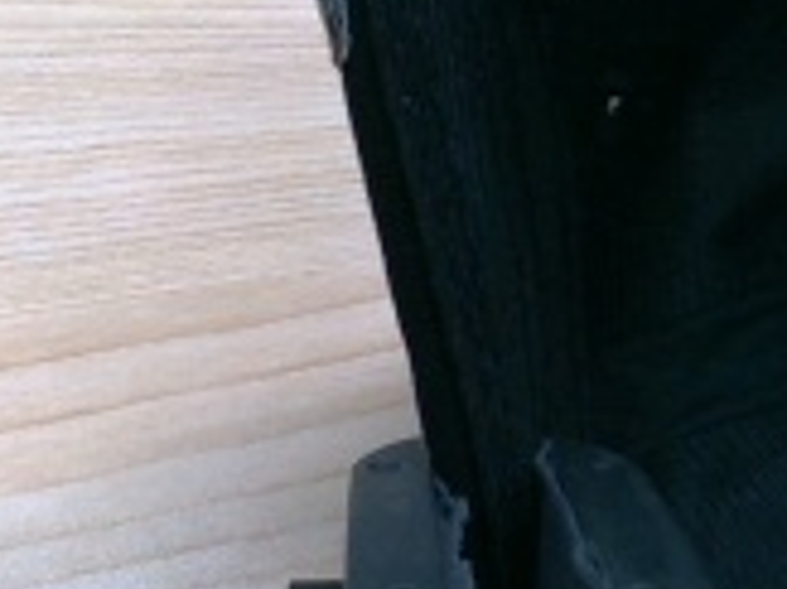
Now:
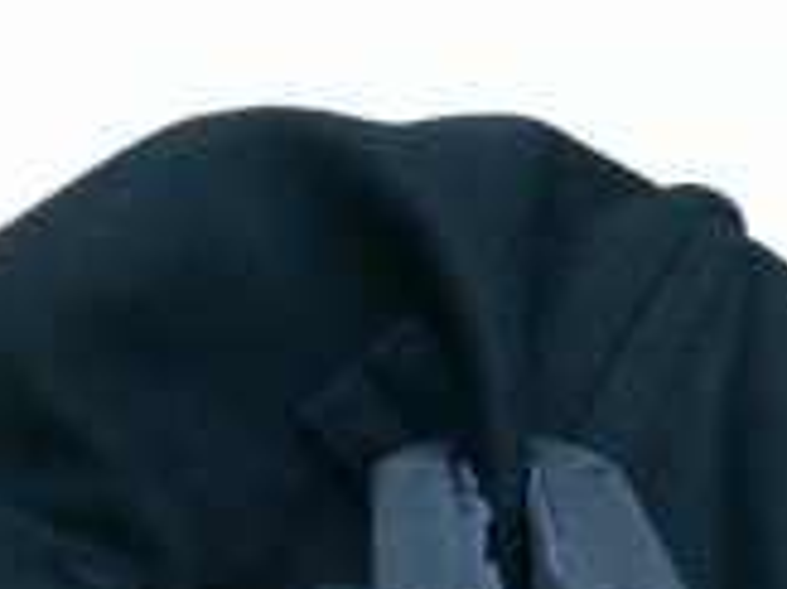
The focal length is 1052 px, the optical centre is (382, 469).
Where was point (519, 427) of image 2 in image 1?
moved
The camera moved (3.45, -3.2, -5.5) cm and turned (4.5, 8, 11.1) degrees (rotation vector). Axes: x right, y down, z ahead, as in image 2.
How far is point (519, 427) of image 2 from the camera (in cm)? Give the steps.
Match in image 1: it moved, so can't triangulate
Estimated depth: about 10.5 cm
